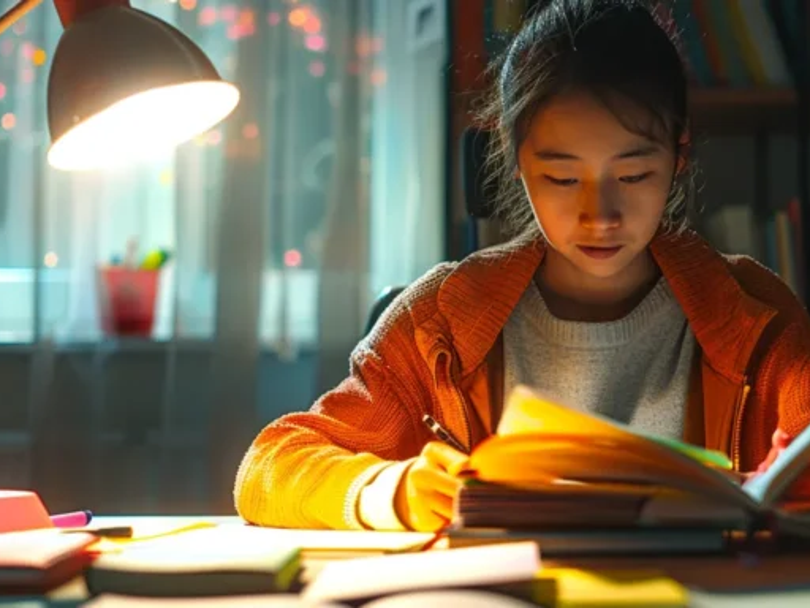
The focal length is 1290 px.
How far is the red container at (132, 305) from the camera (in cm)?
214.3
